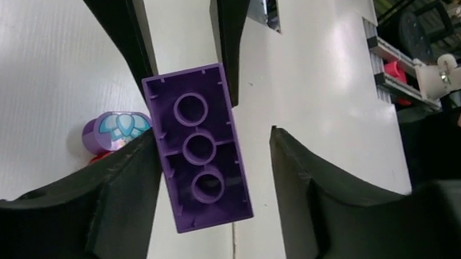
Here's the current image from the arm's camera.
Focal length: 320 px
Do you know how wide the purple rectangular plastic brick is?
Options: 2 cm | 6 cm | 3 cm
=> 3 cm
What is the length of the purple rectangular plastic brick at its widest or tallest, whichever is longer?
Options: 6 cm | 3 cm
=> 6 cm
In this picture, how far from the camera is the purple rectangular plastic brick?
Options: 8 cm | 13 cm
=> 13 cm
